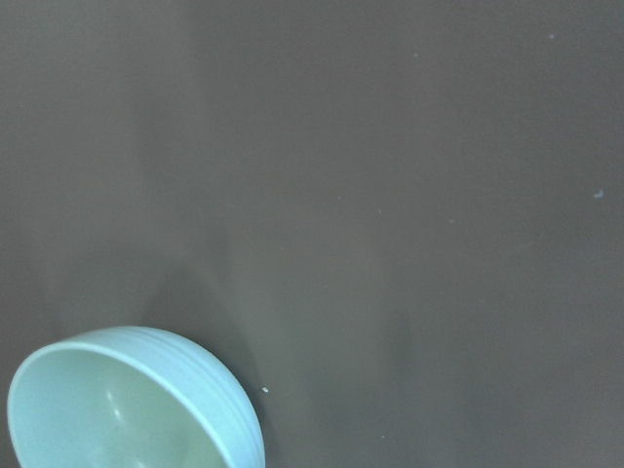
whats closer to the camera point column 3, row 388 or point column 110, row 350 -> point column 110, row 350
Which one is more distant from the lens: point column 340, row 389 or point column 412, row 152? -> point column 340, row 389
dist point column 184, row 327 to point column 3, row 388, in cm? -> 17.6 centimeters
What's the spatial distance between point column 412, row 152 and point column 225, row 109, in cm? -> 8.1 centimeters
